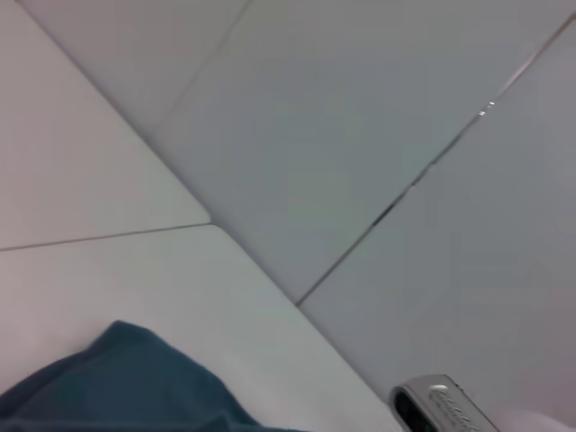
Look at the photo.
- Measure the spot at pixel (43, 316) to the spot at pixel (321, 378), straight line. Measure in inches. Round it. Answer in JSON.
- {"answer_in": 15}
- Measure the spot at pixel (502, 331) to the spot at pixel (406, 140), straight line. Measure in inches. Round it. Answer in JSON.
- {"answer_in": 12}
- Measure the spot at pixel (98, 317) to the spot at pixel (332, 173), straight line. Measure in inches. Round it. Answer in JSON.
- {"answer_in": 17}
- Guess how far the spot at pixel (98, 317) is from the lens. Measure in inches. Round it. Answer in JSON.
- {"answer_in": 21}
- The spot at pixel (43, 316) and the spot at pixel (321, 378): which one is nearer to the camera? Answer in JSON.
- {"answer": "spot at pixel (43, 316)"}
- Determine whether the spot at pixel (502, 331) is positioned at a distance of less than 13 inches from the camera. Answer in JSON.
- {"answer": false}
